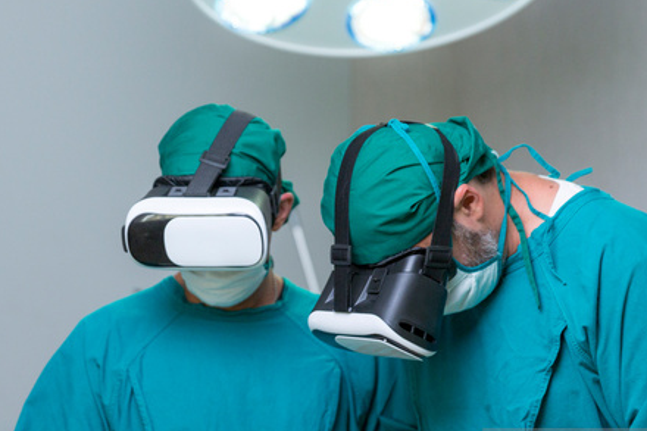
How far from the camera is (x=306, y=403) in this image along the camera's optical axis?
1.58 meters

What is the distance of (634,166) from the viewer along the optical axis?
2.80 meters

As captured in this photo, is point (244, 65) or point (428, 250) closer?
point (428, 250)

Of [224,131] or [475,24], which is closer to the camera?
[224,131]

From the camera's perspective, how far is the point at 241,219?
1.39 m

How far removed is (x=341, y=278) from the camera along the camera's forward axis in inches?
52.9

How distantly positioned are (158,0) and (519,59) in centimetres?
119

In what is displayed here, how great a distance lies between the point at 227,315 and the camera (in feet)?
5.35

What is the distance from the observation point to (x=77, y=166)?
3420 mm

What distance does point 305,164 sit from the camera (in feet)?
12.2

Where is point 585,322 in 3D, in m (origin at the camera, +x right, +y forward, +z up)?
(0.32, 1.33, -0.13)

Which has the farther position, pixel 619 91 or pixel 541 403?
pixel 619 91

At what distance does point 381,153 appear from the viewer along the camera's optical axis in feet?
4.47

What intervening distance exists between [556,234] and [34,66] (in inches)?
93.3

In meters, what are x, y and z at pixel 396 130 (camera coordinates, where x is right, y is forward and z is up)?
(0.09, 1.38, 0.11)

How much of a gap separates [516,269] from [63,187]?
223 cm

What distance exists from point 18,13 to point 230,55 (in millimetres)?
706

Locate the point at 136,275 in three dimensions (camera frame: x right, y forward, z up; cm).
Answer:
(-61, 350, -20)

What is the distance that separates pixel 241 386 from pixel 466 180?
0.46m

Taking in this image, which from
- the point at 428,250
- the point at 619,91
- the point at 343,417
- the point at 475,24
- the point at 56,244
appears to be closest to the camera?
the point at 428,250

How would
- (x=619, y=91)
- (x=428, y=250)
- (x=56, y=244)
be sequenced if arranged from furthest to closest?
(x=56, y=244), (x=619, y=91), (x=428, y=250)

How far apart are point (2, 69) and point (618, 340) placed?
99.6 inches

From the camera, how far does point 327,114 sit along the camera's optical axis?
378 cm
